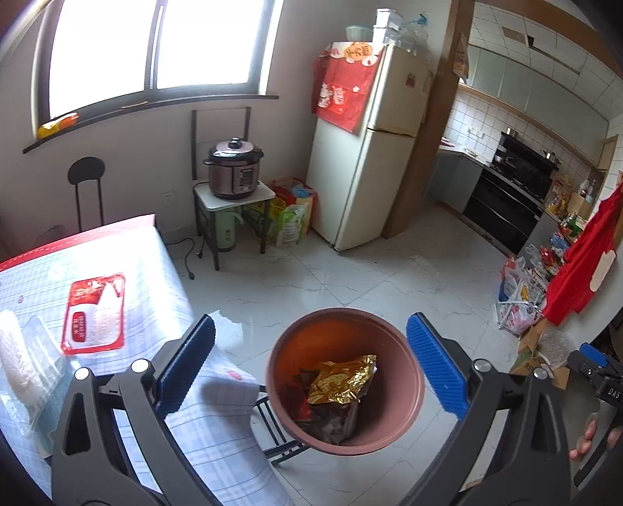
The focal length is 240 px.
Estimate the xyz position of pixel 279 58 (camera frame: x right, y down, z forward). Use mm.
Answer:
(-195, -1157, 1104)

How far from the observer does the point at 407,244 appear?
6.290 ft

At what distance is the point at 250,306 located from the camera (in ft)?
3.935

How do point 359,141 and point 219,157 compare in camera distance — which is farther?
point 359,141

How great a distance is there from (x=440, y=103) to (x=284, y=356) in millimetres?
1718

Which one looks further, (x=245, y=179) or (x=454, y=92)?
(x=454, y=92)

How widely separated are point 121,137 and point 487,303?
2685 mm

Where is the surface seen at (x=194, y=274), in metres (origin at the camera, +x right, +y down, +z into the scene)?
(-0.683, 0.142, 1.280)

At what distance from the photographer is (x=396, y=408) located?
331 millimetres

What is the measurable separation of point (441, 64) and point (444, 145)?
1.313 m

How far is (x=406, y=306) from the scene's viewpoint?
54.37 inches

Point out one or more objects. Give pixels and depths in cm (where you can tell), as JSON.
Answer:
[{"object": "round terracotta-coloured bin", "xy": [405, 413], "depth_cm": 29.7}, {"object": "crumpled gold foil wrapper", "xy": [341, 380], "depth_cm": 41.3}, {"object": "flat red-and-white packet", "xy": [95, 311]}]

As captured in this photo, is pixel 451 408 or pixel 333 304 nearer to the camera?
pixel 451 408

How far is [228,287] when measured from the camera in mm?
1263

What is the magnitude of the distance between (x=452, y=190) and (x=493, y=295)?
4.952 feet

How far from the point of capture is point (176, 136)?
3.485 feet

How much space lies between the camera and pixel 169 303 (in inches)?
12.07

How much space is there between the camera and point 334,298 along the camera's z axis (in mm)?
1348
